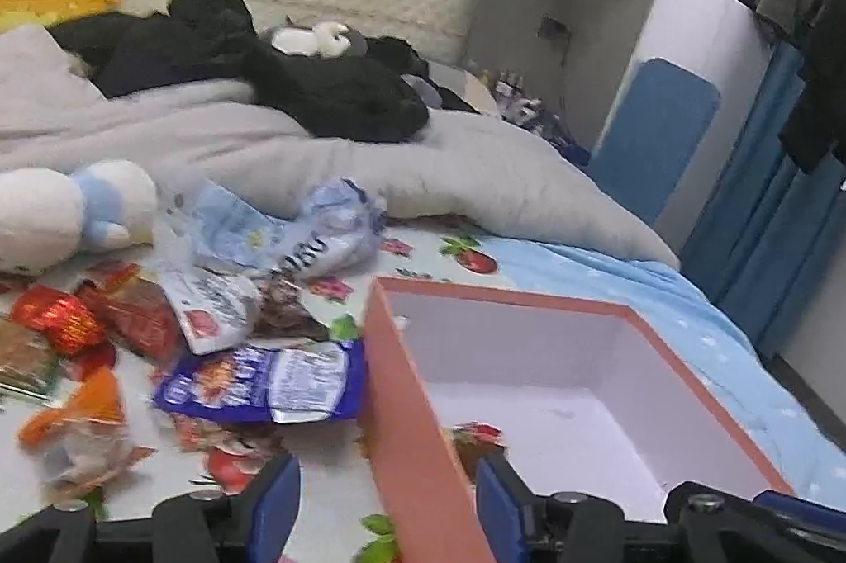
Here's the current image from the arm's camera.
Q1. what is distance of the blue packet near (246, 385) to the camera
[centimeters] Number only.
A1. 51.7

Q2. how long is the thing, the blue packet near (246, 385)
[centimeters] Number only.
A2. 18.3

